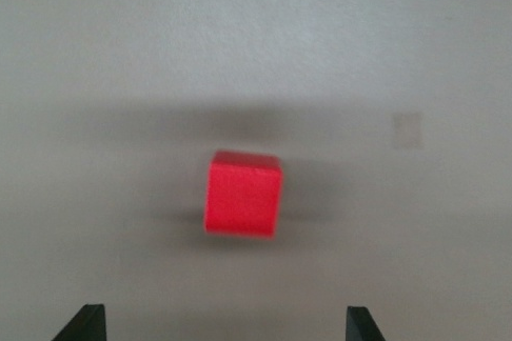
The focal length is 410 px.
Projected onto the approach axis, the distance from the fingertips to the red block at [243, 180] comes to 11.3 cm.
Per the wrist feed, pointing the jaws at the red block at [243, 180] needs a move up.
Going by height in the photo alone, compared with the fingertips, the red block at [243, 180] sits higher.
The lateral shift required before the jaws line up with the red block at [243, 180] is 0.4 cm to the right.
